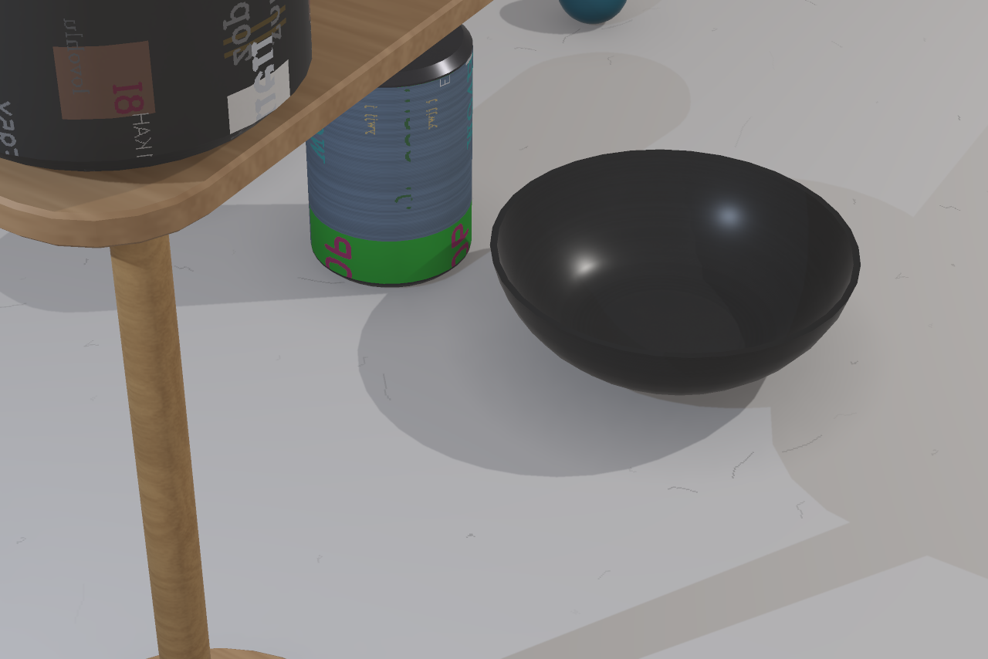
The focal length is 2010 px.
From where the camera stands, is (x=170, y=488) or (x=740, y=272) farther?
(x=740, y=272)

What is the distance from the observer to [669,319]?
2.892ft

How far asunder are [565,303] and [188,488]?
32.7 cm

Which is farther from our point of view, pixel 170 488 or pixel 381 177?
pixel 381 177

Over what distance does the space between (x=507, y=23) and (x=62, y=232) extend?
0.741m

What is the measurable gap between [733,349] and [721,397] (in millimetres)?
29

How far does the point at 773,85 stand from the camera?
105.7 cm

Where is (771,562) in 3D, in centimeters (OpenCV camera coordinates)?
(10.5, 8.8, 76.4)

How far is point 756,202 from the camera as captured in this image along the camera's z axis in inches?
35.48

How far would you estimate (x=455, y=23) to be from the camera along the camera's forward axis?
462 mm

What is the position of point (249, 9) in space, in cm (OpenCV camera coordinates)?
(-4.7, -6.2, 38.9)

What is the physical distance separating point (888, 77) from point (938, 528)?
35.6 cm

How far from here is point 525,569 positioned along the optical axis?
0.759 m

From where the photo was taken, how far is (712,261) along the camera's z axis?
0.906 meters

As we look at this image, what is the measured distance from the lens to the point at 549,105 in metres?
1.037

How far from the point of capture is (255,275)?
912 millimetres

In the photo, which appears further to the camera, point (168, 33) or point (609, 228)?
point (609, 228)
